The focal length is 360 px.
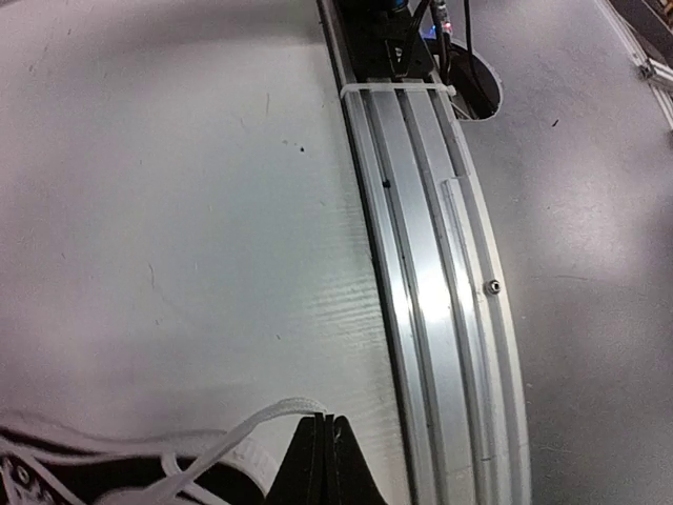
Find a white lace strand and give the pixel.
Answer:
[237, 433]

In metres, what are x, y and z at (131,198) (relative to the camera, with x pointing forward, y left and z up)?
(0.227, 0.139, 0.034)

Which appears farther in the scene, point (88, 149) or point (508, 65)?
point (508, 65)

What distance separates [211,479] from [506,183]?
0.941ft

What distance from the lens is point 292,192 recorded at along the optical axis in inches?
9.63

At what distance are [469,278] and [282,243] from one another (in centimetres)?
13.0

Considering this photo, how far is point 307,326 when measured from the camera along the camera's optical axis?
223mm

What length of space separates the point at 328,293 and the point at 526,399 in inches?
6.55

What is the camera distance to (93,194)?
22.4 cm

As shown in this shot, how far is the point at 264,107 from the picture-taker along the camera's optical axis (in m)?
0.260

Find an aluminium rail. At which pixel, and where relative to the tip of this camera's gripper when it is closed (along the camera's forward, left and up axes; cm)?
(431, 263), offset (14.0, -7.0, 4.0)

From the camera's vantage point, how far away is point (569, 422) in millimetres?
217

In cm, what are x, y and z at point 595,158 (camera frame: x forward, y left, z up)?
(28.8, -27.5, 9.0)

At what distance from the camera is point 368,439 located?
209mm

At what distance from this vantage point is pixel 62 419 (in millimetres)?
180

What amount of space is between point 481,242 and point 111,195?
269 millimetres

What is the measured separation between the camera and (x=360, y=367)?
0.220 m

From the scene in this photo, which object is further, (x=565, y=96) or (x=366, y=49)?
(x=565, y=96)

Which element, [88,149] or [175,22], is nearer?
[88,149]
